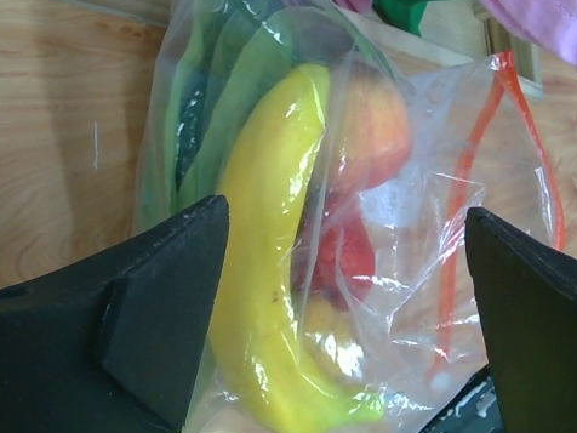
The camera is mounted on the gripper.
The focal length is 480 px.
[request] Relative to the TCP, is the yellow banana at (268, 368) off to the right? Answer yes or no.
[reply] no
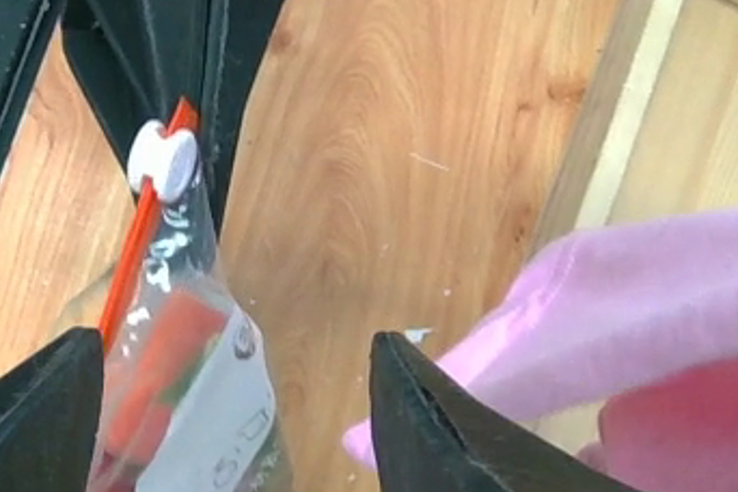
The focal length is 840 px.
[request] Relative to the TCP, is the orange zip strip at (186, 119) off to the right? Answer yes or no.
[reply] no
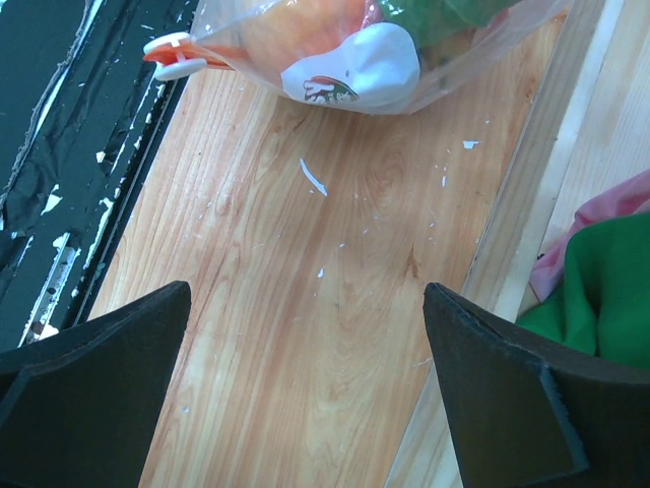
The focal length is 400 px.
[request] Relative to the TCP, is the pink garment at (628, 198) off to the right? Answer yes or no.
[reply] yes
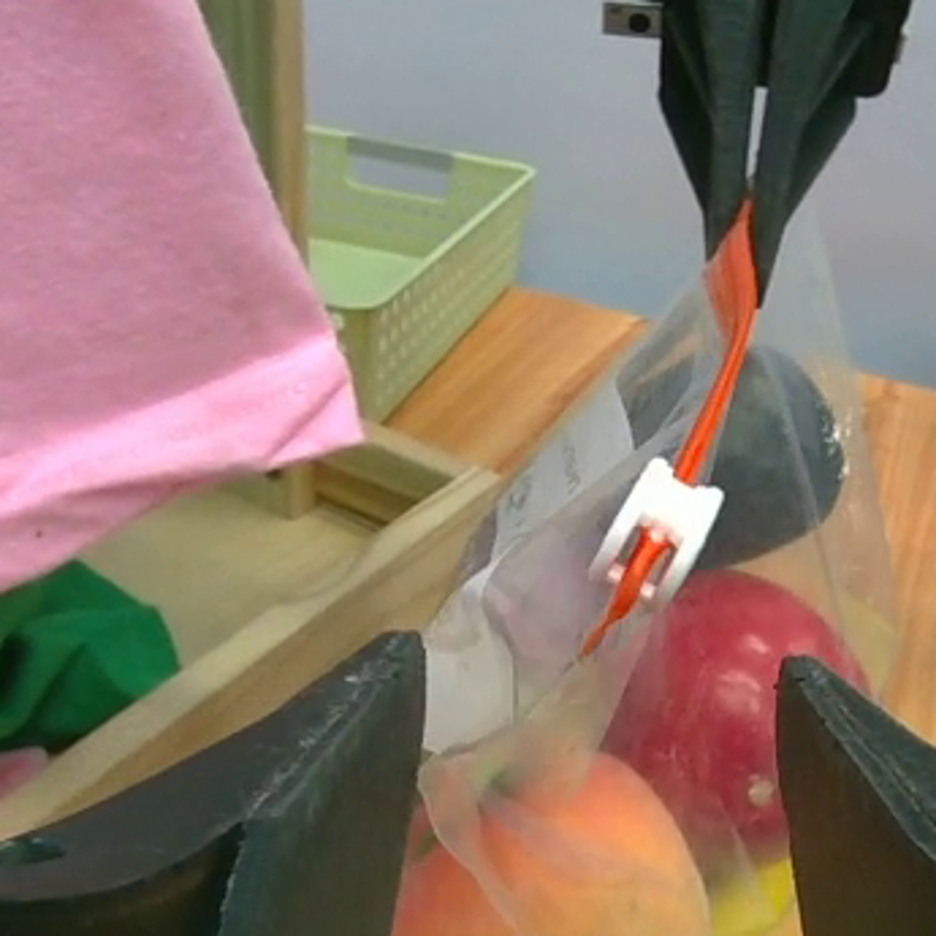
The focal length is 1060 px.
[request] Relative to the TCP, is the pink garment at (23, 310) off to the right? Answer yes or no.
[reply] no
